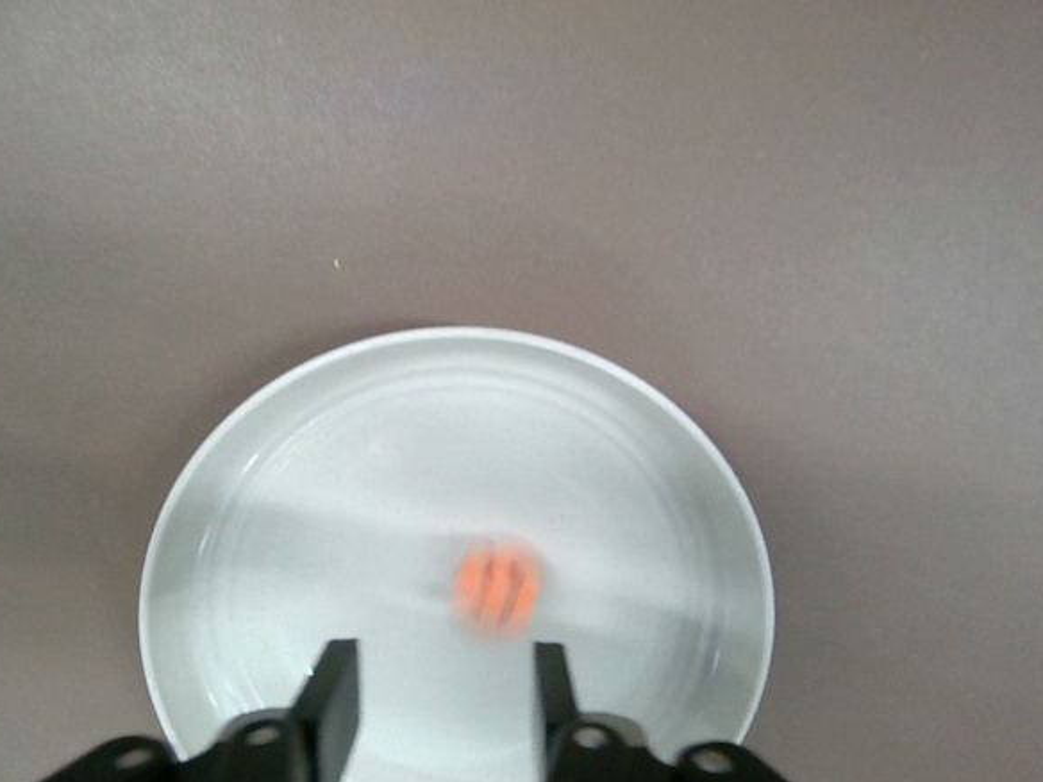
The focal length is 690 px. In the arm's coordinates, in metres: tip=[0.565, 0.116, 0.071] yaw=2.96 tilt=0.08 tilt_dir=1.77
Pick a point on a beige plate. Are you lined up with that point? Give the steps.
Beige plate: pixel (277, 484)
Going straight down, the gripper lands at: (453, 568)
Gap right in the image ≈ -0.055 m
Gap up in the image ≈ 0.032 m
Image right, in the arm's axes = (cos(yaw), sin(yaw)) = (cos(2.96), sin(2.96)) = (-0.984, 0.181)
Image up, in the arm's axes = (-sin(yaw), cos(yaw)) = (-0.181, -0.984)
Move = gap right · image right + gap up · image up = -0.055 · (-0.984, 0.181) + 0.032 · (-0.181, -0.984) = (0.048, -0.041) m
Target = tip + move = (0.565, 0.116) + (0.048, -0.041) = (0.613, 0.075) m
Length of the move = √(0.048² + (-0.041)²) = 0.063 m
Lined up (within 0.02 m)? 0.063 ≥ 0.02, so no
